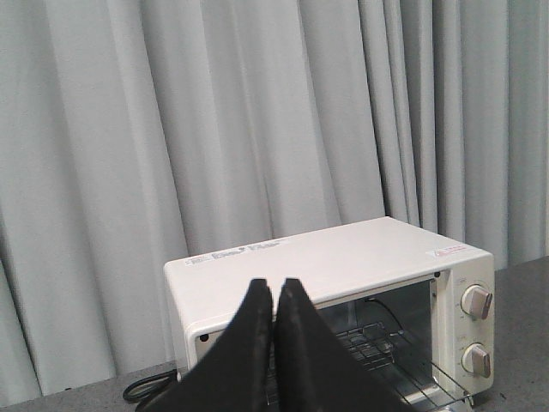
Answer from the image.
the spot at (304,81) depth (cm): 68.5
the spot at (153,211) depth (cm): 63.8
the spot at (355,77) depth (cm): 76.0
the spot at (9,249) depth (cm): 59.3
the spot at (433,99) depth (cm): 83.1
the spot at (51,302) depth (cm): 61.9
